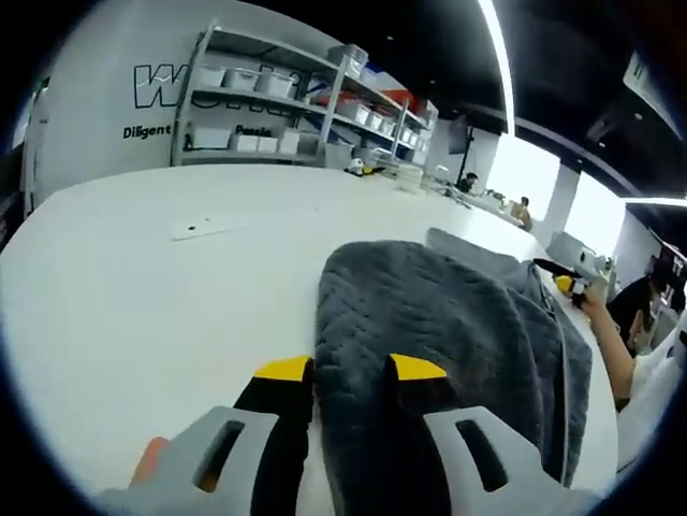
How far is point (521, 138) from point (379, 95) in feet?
14.783

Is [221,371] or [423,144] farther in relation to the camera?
[423,144]

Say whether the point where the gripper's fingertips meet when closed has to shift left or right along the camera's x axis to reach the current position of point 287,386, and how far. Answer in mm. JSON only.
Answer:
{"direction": "left", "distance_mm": 21}

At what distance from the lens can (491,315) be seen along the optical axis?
0.167 meters

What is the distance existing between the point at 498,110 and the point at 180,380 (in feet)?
19.680

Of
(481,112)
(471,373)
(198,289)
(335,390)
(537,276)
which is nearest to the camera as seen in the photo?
(335,390)

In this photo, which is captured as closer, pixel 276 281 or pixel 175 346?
pixel 175 346

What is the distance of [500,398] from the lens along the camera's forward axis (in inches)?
4.09

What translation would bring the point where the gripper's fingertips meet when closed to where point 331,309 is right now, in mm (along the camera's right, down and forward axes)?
(-9, -16, 25)

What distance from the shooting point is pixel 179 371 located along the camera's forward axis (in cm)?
8.9

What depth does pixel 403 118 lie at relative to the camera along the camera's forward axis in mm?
3024

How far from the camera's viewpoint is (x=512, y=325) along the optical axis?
0.153 metres

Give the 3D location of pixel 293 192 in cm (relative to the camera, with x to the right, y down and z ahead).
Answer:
(-12.1, -14.3, 48.2)

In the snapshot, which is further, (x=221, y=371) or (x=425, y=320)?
(x=425, y=320)

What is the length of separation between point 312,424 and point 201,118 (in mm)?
2569

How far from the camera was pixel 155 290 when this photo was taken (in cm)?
13.1

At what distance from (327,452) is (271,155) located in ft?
7.690

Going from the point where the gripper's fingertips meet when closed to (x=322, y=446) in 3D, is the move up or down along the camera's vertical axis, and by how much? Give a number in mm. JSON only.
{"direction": "down", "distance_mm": 39}

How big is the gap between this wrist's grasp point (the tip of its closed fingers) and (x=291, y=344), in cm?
3.6

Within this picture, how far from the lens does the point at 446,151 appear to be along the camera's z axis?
5092mm

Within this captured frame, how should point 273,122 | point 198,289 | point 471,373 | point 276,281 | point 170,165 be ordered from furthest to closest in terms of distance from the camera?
point 273,122 > point 170,165 > point 276,281 > point 198,289 > point 471,373

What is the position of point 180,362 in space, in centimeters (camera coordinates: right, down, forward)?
(-9.6, 6.0, 9.4)

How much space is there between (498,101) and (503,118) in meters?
0.769

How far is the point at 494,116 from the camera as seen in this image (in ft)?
12.789

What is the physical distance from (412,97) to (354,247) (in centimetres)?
539.6

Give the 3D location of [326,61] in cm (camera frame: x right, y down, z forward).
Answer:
(-22.2, -203.8, 171.4)

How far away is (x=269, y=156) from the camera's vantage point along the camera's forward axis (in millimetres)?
1998
